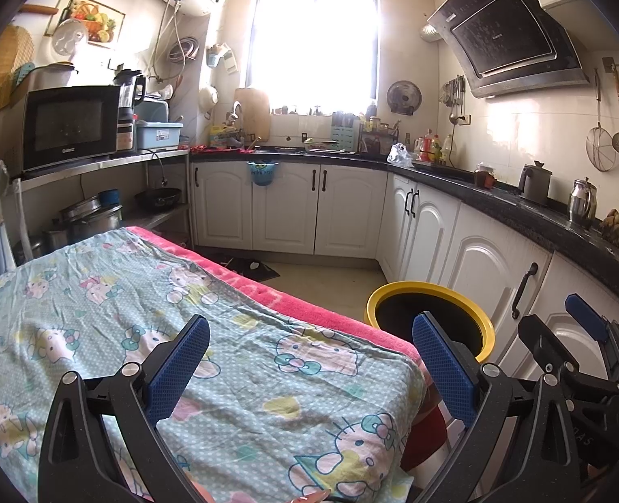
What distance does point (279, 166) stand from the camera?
4.676 feet

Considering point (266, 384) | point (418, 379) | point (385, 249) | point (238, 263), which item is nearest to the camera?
point (266, 384)

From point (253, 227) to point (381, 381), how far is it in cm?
145.6

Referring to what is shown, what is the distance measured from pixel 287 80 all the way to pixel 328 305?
1.803 meters

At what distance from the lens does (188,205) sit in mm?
1478

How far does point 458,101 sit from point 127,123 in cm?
205.3

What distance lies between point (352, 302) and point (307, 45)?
2098 millimetres

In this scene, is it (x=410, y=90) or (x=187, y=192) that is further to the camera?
(x=410, y=90)

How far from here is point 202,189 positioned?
4.900ft

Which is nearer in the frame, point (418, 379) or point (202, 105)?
point (418, 379)

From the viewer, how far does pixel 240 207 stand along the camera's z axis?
153.6 cm

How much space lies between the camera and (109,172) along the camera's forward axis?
107.3 centimetres

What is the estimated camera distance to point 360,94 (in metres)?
1.772

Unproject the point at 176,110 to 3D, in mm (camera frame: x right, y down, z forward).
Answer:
(-1022, -1084, 1491)

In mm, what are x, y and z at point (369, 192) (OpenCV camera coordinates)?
(365, -362, 1471)

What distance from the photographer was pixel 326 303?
133.1cm

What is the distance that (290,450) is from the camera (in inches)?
6.34

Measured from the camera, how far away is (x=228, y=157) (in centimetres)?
140.6

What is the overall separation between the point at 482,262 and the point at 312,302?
3.102ft

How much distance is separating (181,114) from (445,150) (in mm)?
1948

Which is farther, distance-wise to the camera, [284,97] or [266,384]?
[284,97]

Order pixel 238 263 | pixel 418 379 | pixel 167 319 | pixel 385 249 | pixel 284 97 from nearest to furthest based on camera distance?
pixel 418 379 → pixel 167 319 → pixel 385 249 → pixel 238 263 → pixel 284 97

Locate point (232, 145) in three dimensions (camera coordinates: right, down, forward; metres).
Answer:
(-0.589, -0.817, 1.738)
